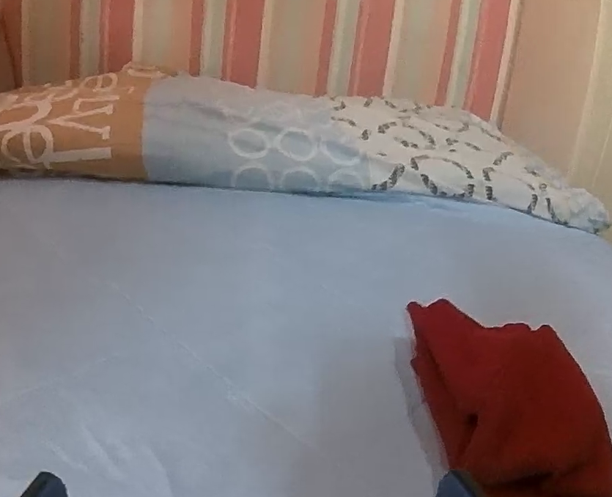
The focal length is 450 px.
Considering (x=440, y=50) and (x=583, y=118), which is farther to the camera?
(x=440, y=50)

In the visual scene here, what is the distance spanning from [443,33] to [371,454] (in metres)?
1.861

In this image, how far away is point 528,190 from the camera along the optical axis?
42.97 inches

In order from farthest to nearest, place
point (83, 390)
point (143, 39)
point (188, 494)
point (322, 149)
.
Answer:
point (143, 39), point (322, 149), point (83, 390), point (188, 494)

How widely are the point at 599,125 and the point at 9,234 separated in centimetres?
176.2

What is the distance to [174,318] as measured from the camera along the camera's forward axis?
528 millimetres

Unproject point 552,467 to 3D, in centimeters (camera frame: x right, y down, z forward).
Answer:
(22.4, 17.5, 31.9)

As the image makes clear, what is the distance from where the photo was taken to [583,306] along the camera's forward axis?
0.745 meters

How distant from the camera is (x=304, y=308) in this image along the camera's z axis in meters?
0.588

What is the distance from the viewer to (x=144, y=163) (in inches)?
36.64

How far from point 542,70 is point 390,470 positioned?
1.776 meters

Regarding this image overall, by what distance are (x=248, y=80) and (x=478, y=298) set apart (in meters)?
1.450

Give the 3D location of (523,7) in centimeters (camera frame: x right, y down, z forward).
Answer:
(99.0, -112.5, 165.9)

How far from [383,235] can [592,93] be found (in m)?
1.120

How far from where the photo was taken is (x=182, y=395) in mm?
416

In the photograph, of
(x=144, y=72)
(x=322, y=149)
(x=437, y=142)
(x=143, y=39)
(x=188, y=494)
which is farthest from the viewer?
(x=143, y=39)

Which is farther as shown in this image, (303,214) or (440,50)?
(440,50)

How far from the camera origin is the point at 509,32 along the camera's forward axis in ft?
5.718

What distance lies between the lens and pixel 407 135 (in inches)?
45.38

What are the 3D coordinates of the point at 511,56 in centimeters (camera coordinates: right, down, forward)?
(94.0, -90.9, 178.7)

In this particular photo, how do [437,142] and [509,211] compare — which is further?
[437,142]

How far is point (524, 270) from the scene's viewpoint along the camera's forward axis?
0.826 metres

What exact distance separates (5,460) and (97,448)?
0.293 ft
